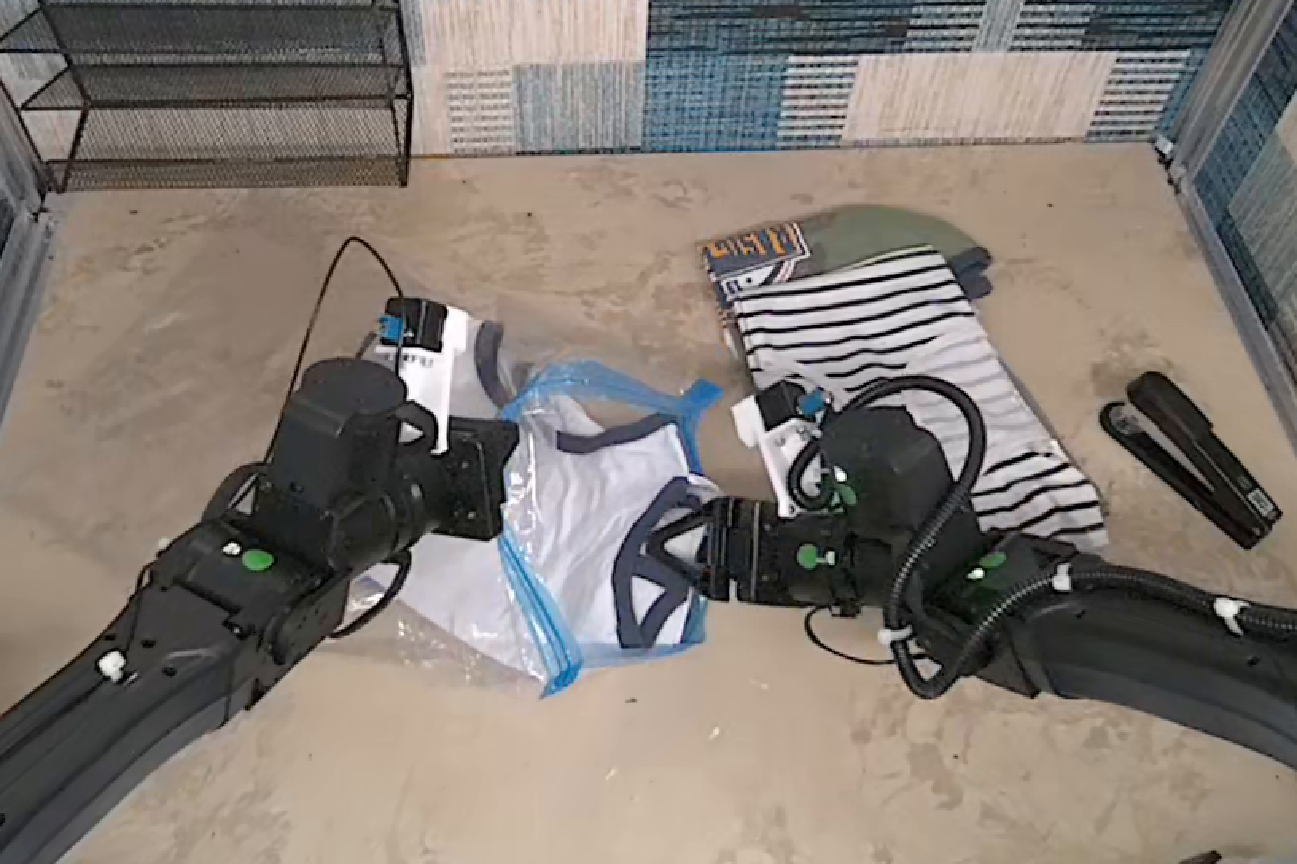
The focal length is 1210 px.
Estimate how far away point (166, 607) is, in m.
0.572
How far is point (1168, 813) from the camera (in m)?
0.833
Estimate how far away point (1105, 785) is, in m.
0.850
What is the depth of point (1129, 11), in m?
1.145
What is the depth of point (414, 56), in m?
1.165
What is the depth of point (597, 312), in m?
1.117
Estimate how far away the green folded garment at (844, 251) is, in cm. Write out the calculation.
Endpoints: (700, 248), (988, 254)
True size ≈ 26.5 cm
Size in pixels = √((988 − 700)² + (254 − 248)²) = 288 px
Depth = focal length × true size / size in pixels = 1210 × 26.5 / 288 = 111.3 cm
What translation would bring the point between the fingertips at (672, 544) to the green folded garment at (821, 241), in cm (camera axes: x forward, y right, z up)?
25.9, 16.2, 22.6
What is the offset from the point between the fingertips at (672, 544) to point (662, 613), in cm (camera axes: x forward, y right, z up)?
0.8, -0.6, -5.1
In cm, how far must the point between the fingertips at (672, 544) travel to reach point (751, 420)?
11.3
